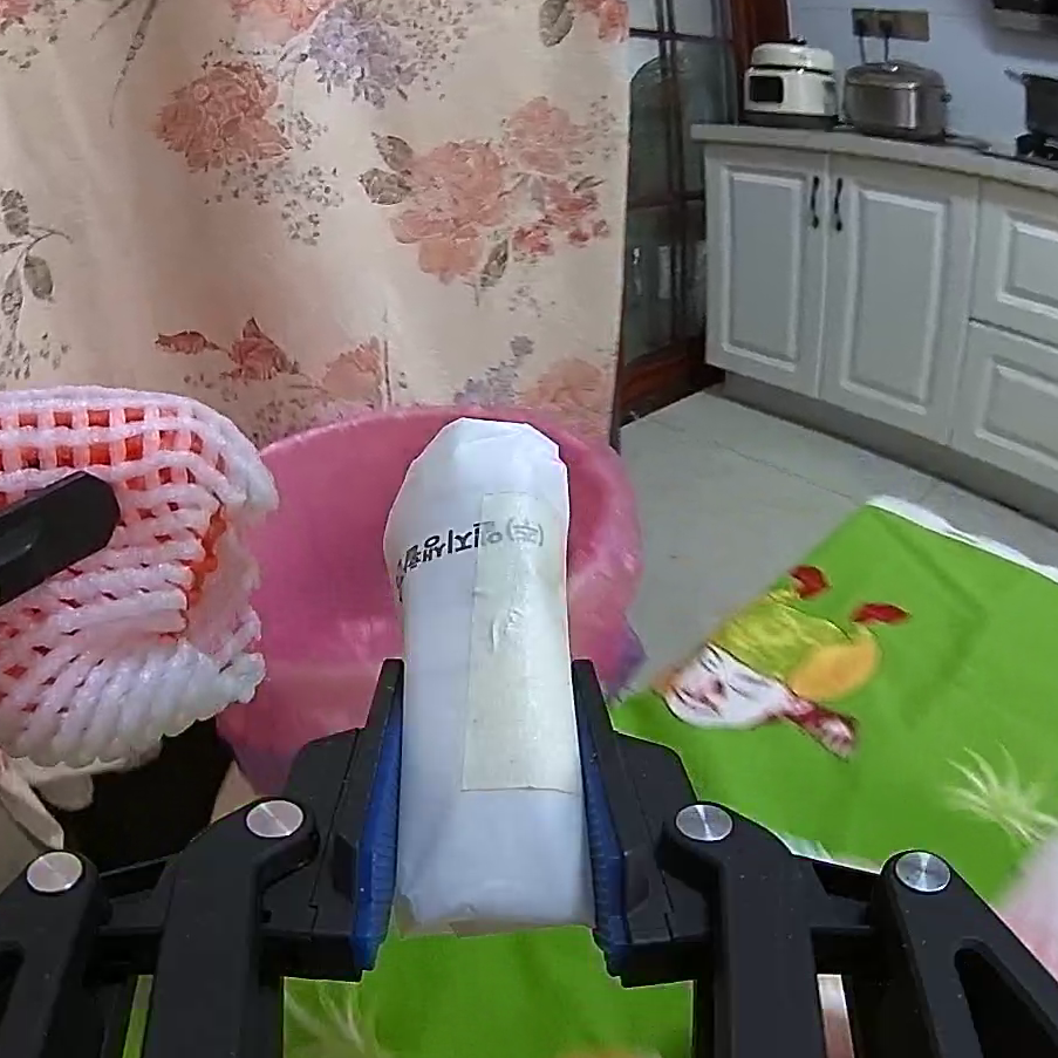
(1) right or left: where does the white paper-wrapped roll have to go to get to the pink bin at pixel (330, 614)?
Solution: Left
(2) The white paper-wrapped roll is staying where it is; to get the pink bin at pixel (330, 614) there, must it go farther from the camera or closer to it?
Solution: Closer
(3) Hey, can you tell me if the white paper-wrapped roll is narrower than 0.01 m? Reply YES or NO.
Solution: NO
